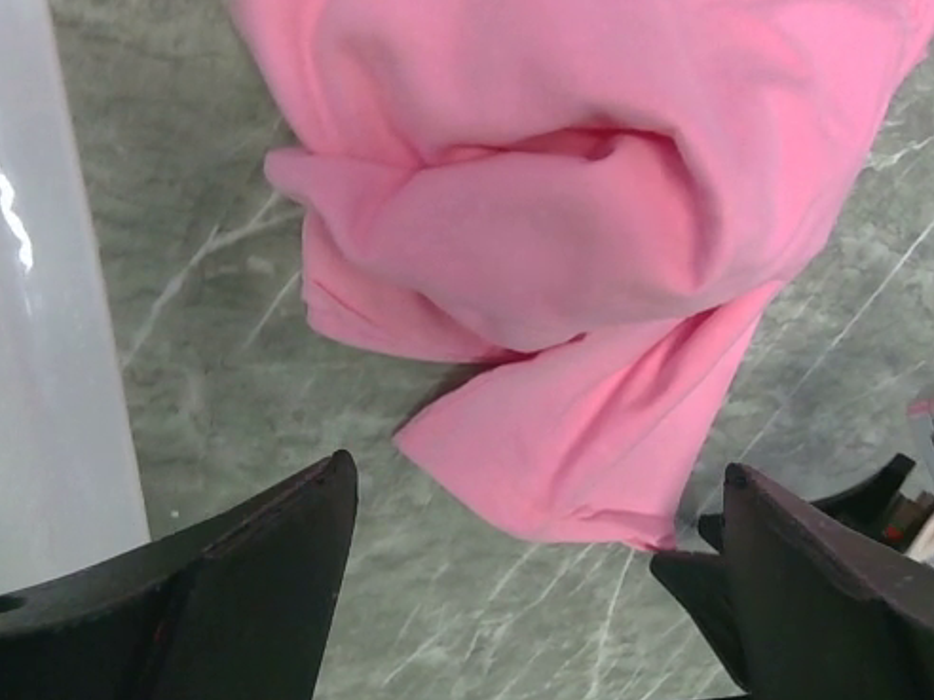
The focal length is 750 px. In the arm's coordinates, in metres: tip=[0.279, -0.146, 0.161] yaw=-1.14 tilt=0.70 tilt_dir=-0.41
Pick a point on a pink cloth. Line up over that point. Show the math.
Pink cloth: pixel (583, 141)
Going straight down, the gripper lands at: (342, 295)
Gap right in the picture ≈ 0.051 m
Gap up in the picture ≈ 0.054 m
Picture right, in the arm's axes = (cos(yaw), sin(yaw)) = (cos(-1.14), sin(-1.14)) = (0.418, -0.909)
Picture up, in the arm's axes = (-sin(yaw), cos(yaw)) = (0.909, 0.418)
Move = gap right × picture right + gap up × picture up = 0.051 × (0.418, -0.909) + 0.054 × (0.909, 0.418) = (0.070, -0.024) m
Target = tip + move = (0.279, -0.146) + (0.070, -0.024) = (0.349, -0.170) m
Distance to move = √(0.070² + (-0.024)²) = 0.074 m
Already lined up (within 0.02 m)? 0.074 ≥ 0.02, so no
